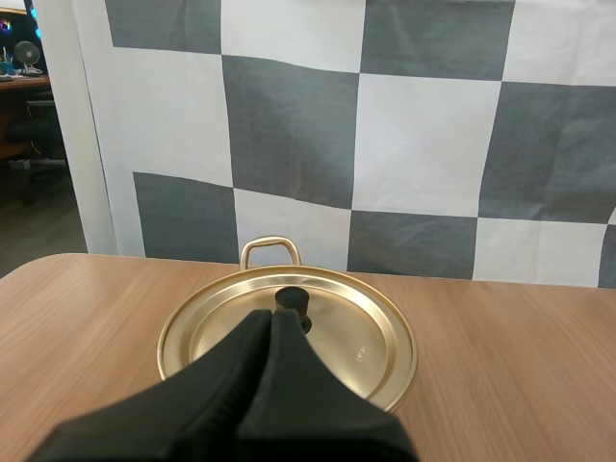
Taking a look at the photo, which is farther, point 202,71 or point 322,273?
point 202,71

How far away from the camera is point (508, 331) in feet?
1.24

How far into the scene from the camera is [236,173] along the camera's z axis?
47.3 cm

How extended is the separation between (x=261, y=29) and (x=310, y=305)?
12.12 inches

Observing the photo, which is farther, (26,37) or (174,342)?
(26,37)

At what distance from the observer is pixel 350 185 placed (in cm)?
45.0

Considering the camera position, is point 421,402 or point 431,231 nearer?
point 421,402

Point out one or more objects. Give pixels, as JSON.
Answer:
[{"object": "black knob", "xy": [291, 299]}]

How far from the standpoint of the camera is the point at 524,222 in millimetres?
456

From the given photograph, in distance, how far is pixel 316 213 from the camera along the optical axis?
464mm

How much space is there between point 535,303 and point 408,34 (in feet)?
1.10

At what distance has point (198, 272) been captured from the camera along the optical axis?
449mm

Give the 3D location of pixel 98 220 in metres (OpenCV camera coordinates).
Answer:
(-0.312, -0.013, 0.536)

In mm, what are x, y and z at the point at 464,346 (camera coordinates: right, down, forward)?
(143, 111, 355)

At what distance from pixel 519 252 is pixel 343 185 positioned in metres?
0.23

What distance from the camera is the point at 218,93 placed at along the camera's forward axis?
441mm

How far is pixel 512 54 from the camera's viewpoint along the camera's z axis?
0.41m

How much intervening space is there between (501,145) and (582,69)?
0.11 meters
